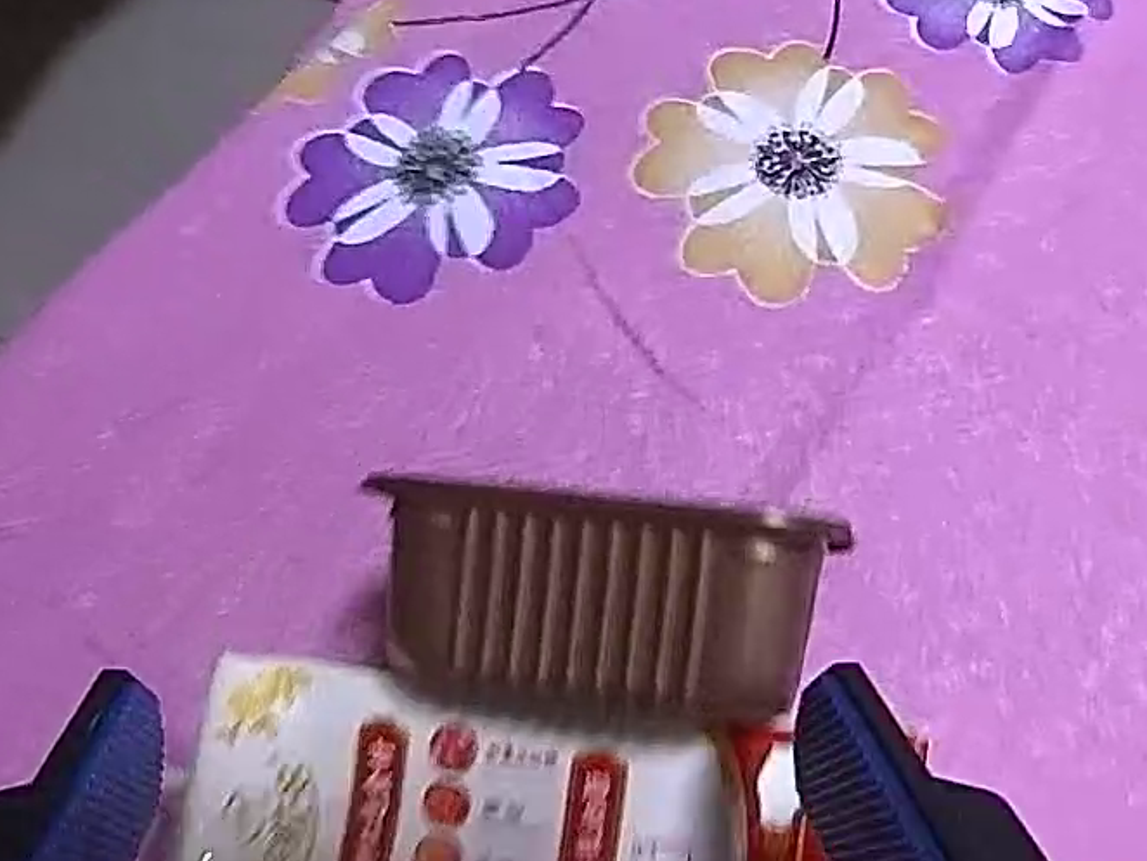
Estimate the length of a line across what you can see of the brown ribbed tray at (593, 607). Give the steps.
Actual span ≈ 5.9 cm
Edges: (386, 587), (810, 633)
Apparent span = sqrt((810 - 386)^2 + (633 - 587)^2) = 426 px
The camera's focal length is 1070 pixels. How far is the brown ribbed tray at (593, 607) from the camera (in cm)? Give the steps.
Distance from the camera = focal length * actual span / apparent span = 1070 * 5.9 / 426 = 14.8 cm
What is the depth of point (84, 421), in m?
0.245
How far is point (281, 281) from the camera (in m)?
0.248
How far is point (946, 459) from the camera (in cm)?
19.1
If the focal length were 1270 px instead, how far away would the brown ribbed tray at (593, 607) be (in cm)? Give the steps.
Distance from the camera = focal length * actual span / apparent span = 1270 * 5.9 / 426 = 17.6 cm
